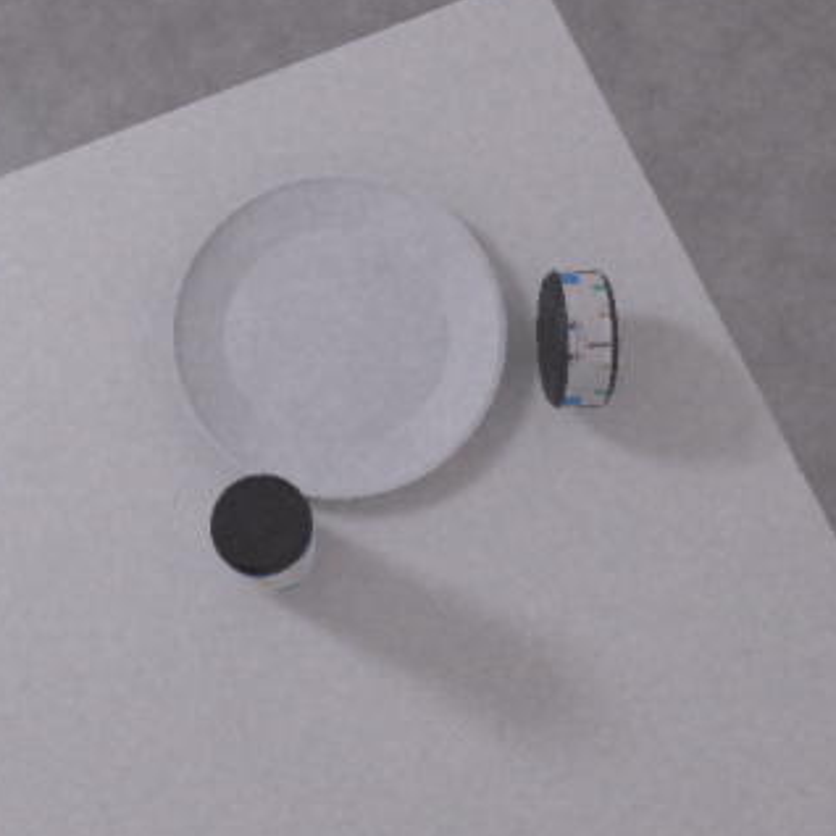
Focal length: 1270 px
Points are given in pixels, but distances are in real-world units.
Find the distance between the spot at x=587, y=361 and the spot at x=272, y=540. ~8.5 inches.
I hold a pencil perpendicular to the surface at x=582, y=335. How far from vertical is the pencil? ~12 deg.
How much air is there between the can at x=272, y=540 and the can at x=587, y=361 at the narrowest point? ~6.4 inches.
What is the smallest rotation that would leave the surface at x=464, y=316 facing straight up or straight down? ~22 deg.
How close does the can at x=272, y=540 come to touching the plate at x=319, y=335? ~0.3 inches.
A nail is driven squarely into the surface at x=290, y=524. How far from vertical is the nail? ~2 deg.
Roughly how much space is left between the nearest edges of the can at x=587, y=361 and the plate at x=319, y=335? ~0.8 inches.
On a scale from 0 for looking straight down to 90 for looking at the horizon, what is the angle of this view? ~12 deg.
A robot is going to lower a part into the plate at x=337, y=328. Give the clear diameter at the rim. ~8.1 inches.
